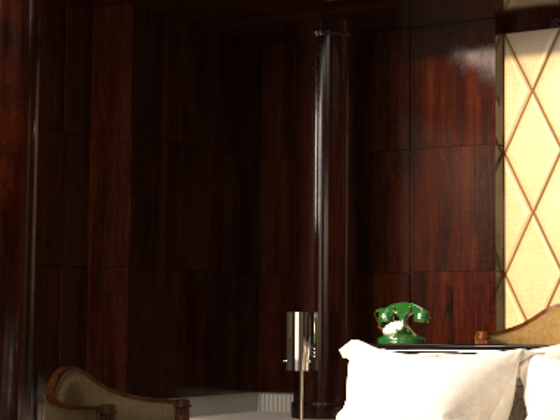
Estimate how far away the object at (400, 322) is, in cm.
412.9
